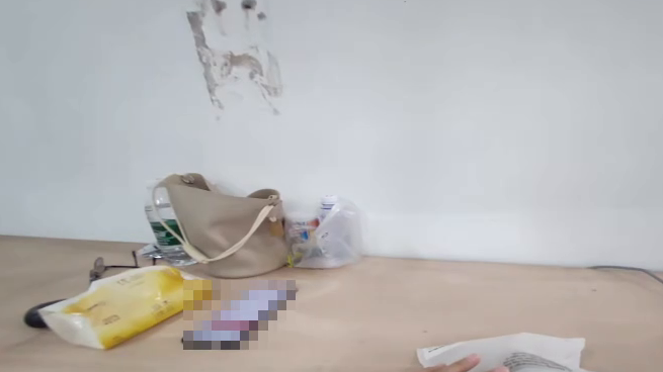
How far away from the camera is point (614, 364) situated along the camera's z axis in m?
0.246

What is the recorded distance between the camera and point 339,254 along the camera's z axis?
1.918 feet

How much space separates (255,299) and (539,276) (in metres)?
0.488

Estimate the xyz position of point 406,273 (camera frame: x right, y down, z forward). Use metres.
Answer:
(0.133, 0.211, 0.551)

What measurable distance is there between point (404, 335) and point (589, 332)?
0.801 feet

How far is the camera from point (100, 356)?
1.390 ft

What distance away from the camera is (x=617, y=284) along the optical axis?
414mm

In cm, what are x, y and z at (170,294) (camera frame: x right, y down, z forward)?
(-22.6, 21.2, 50.5)

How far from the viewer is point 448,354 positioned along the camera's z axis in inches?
11.13

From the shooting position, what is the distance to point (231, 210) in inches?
22.21

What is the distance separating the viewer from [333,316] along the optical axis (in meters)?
0.431

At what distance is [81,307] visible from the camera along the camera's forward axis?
1.468 ft

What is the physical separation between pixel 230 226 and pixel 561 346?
20.58 inches

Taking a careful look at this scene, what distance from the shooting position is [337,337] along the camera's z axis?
379 millimetres

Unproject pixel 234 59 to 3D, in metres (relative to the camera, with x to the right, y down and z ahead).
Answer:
(-0.148, -0.275, 0.671)
